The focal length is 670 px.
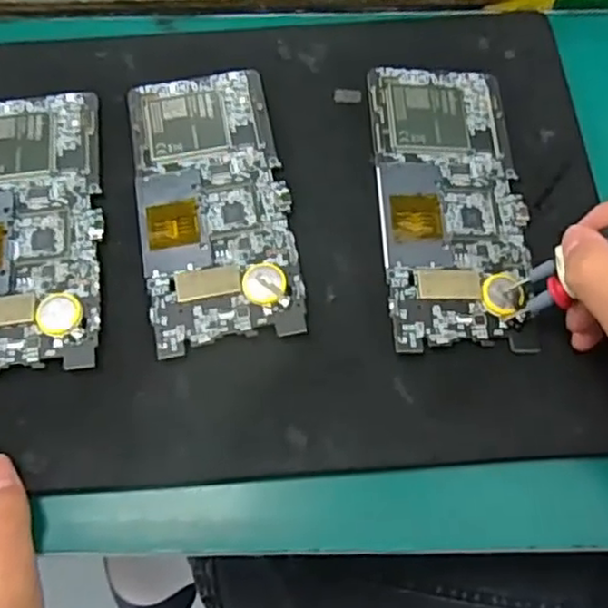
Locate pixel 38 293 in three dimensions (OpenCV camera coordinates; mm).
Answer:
(-124, -6, 315)

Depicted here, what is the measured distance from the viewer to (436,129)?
13.40 inches

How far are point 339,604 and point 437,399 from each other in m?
0.202

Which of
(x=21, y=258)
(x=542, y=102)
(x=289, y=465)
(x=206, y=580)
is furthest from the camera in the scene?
(x=206, y=580)

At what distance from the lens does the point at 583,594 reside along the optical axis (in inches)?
14.32

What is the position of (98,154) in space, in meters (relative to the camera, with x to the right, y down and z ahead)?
(-0.107, -0.078, 0.347)

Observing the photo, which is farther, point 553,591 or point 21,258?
point 553,591

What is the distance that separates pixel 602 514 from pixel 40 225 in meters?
0.290

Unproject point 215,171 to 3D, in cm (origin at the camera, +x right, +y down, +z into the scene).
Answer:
(-4.5, -6.8, 33.9)

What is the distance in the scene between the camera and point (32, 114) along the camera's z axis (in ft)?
1.177

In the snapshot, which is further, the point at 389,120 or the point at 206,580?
the point at 206,580

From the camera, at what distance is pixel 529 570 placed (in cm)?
37.5

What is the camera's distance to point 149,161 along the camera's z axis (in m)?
0.342

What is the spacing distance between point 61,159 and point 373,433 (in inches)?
8.24

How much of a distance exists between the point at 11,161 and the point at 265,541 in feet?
0.740

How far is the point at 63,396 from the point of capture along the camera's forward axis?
0.300m

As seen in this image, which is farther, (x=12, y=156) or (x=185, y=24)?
(x=185, y=24)

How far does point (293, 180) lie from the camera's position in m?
0.339

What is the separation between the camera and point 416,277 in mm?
309

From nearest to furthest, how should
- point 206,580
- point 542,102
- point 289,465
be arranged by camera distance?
point 289,465 → point 542,102 → point 206,580

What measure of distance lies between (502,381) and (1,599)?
228 mm

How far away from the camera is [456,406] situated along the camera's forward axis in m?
0.301

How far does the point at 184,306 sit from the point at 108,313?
3.5 cm
